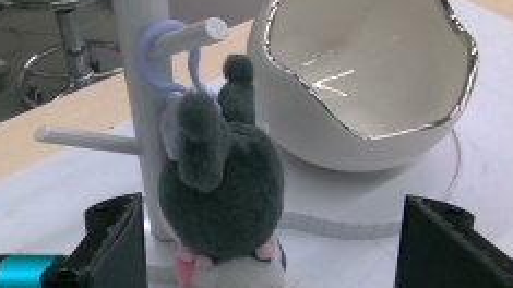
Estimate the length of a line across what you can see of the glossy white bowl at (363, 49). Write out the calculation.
Real size ≈ 12.6 cm
Opposite edges: (256, 18), (457, 118)
Apparent size = sqrt((457 - 256)^2 + (118 - 18)^2) = 225 px
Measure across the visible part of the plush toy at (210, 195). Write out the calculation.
Real size ≈ 5.4 cm
Opposite edges: (159, 200), (283, 188)
Apparent size = sqrt((283 - 159)^2 + (200 - 188)^2) = 125 px
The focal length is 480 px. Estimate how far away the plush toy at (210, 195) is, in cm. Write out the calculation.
Distance from the camera = focal length * real size / apparent size = 480 * 5.4 / 125 = 20.7 cm
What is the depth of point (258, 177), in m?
0.20
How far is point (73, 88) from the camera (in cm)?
130.3
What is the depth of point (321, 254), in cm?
28.4
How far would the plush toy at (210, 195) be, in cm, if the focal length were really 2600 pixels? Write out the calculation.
Distance from the camera = focal length * real size / apparent size = 2600 * 5.4 / 125 = 112.3 cm
